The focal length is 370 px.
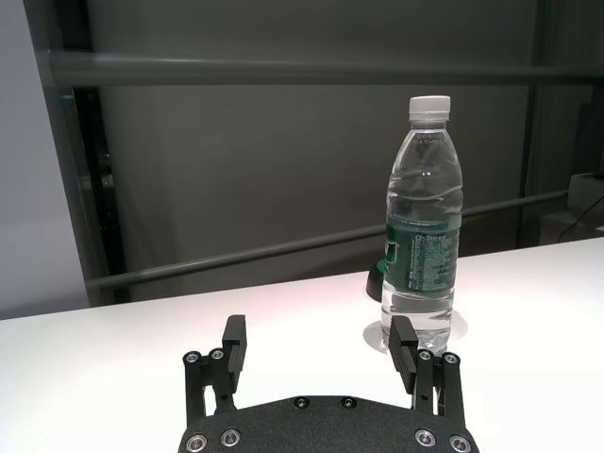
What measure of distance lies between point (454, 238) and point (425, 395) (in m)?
0.201

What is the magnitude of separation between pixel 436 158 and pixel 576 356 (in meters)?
0.222

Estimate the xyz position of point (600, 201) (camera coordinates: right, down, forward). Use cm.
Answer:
(84.0, -6.8, 101.9)

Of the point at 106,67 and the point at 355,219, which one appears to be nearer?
the point at 106,67

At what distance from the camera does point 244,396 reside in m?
0.299

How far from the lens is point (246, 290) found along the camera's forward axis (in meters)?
0.495

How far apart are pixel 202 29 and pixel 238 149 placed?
0.273 m

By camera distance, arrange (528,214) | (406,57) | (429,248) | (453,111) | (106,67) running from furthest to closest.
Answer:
1. (528,214)
2. (453,111)
3. (406,57)
4. (106,67)
5. (429,248)

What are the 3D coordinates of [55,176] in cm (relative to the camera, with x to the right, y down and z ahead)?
(-29.6, -6.0, 44.5)

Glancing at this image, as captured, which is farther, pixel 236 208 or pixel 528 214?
pixel 528 214

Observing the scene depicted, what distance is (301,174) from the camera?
0.986m

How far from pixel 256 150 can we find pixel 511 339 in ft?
2.344

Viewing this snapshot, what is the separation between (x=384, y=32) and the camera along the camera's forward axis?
3.200 ft

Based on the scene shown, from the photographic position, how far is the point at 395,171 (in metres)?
0.305

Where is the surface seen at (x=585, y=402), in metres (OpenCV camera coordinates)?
(0.213, 0.131, 0.273)

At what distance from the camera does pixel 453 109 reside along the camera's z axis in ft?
3.683

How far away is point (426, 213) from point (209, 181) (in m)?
0.693

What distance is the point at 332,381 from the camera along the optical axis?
0.311m

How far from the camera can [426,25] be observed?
1.014 metres

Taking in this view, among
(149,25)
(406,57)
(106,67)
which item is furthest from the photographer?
(406,57)

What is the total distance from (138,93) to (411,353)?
0.828 meters

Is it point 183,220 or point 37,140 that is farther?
point 183,220

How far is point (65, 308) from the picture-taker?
48.7cm
